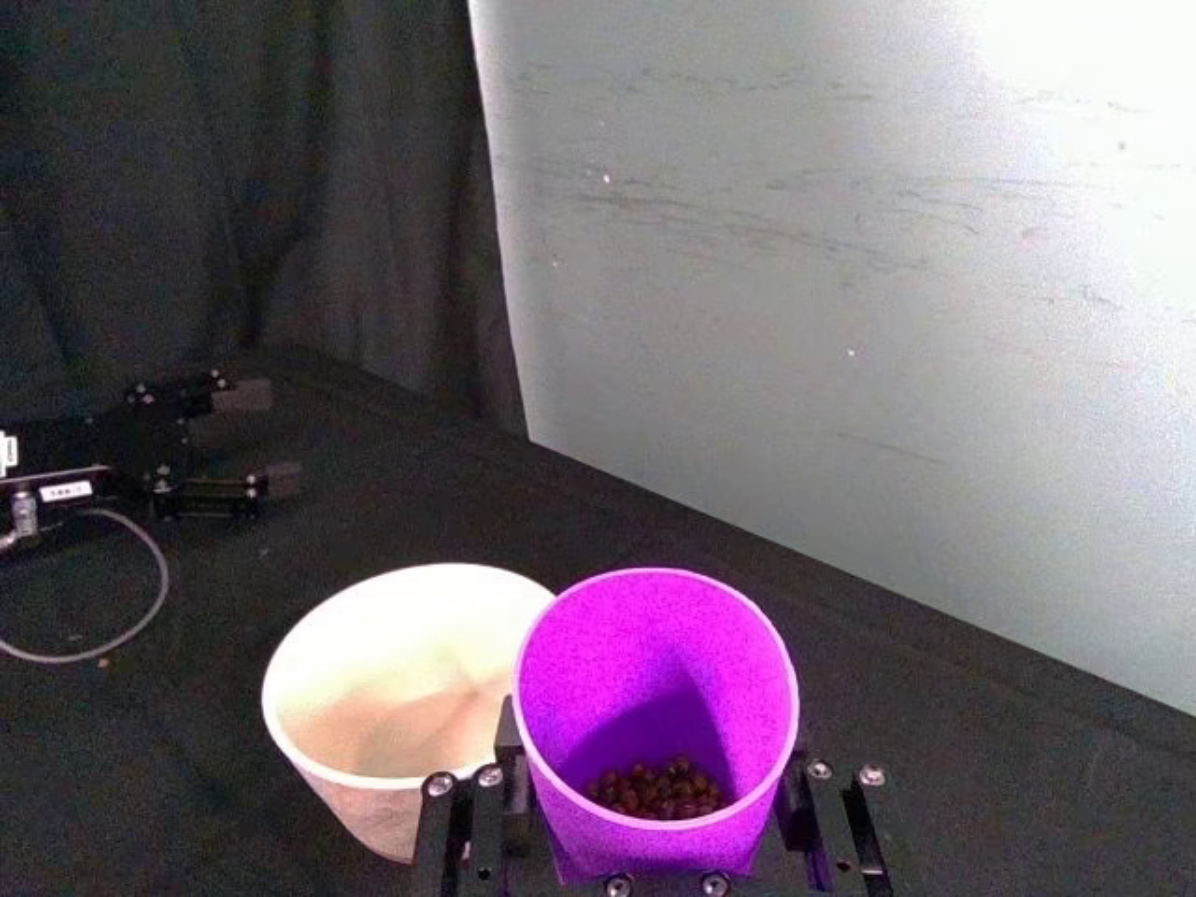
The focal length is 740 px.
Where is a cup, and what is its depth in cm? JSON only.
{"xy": [387, 683], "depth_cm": 36.8}
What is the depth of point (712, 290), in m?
0.819
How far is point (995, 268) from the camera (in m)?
0.629
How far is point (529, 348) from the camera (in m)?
1.046
